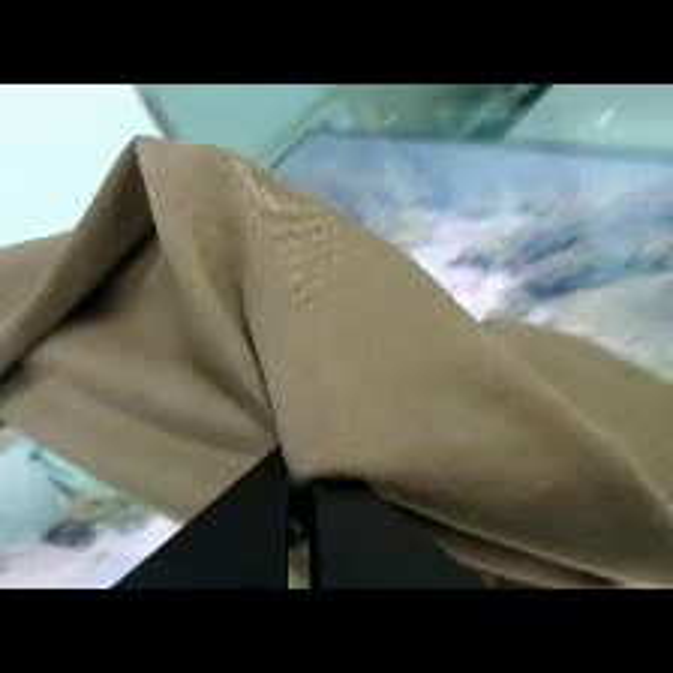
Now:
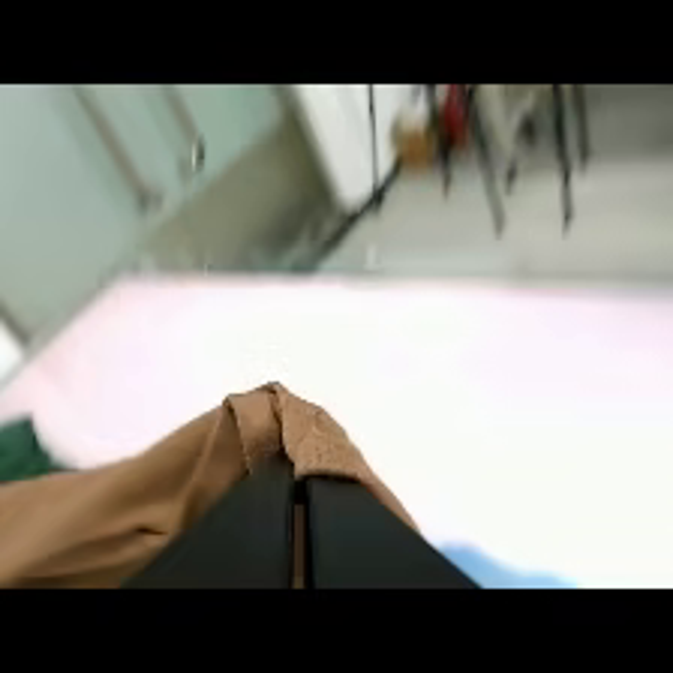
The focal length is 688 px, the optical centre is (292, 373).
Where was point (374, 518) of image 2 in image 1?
on the gripper
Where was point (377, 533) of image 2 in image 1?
on the gripper
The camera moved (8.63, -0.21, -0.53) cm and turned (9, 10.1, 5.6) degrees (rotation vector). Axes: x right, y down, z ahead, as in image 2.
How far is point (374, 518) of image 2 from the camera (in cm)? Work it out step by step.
Match in image 1: it moves with the camera, so can't triangulate
Depth by eye ≈ 14.9 cm
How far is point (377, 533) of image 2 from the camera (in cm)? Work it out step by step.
Match in image 1: it moves with the camera, so can't triangulate
Depth by eye ≈ 14.1 cm
